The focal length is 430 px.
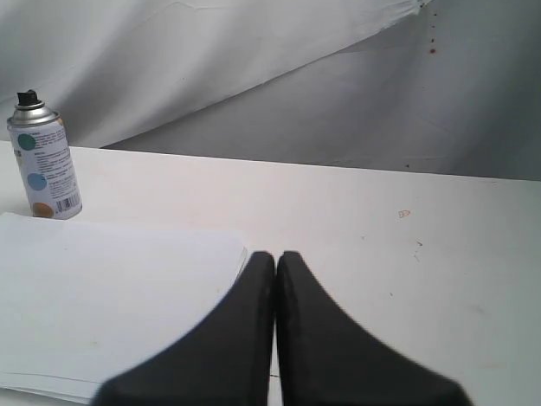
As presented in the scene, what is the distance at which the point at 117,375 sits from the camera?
1.110ft

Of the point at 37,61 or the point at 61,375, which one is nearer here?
the point at 61,375

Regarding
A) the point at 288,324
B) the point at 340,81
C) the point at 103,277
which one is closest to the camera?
the point at 288,324

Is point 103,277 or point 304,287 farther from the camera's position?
point 103,277

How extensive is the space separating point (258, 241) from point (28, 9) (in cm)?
84.5

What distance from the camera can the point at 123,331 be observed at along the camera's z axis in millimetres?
380

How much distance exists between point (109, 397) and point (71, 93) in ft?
3.702

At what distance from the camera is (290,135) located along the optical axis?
1011 millimetres

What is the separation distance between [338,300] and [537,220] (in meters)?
0.303

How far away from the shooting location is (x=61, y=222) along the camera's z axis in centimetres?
53.7

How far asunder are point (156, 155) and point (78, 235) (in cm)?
26.8

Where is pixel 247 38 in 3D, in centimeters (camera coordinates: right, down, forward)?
(-5.1, -35.8, 91.8)

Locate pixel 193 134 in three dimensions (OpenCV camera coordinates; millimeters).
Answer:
(-193, -172, 1063)

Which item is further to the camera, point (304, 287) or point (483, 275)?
point (483, 275)

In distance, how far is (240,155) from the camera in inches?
42.11

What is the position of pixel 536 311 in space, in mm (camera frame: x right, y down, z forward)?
(243, 99, 398)

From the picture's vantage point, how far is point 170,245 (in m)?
0.494

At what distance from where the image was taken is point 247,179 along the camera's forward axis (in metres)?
0.650

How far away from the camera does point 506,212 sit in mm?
555

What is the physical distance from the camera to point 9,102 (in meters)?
1.090

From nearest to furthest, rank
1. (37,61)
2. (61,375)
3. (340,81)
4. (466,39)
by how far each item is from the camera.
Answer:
(61,375)
(466,39)
(340,81)
(37,61)

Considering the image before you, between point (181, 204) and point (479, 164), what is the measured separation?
0.683 m

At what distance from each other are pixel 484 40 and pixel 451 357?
0.693 meters
